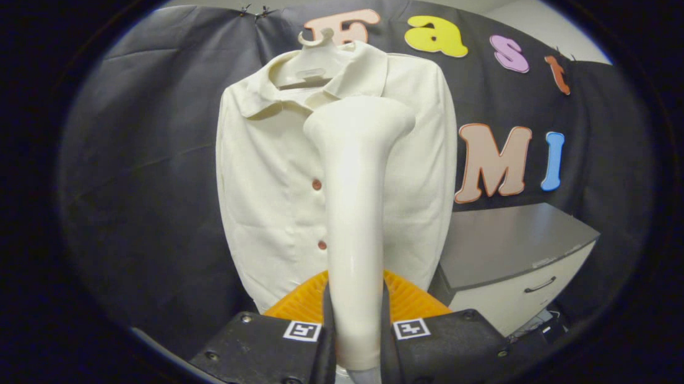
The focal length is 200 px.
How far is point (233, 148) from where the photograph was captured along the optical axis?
29.9cm

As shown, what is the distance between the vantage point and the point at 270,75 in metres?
0.26

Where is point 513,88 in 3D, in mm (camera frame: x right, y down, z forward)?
(599, -431, 427)

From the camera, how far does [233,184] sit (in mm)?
309

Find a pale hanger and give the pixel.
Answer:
(312,64)

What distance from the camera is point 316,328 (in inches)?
2.58

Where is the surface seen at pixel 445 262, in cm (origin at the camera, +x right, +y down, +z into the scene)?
(18.4, 14.9, 31.3)

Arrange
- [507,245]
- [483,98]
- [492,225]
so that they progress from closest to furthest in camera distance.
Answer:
[507,245] → [492,225] → [483,98]

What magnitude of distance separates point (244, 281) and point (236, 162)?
28.9 centimetres

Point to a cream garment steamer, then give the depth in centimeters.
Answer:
[355,206], 11.0 centimeters

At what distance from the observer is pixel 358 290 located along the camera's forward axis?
3.83 inches

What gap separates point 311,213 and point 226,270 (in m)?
0.40

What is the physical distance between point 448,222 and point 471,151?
16.47 inches

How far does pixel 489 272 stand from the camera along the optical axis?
0.26 metres

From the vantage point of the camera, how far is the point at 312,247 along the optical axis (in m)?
0.29

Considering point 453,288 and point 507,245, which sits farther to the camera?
point 507,245

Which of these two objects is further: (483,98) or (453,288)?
(483,98)

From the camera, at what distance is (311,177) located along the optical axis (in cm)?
28.2

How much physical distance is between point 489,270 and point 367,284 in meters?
0.31
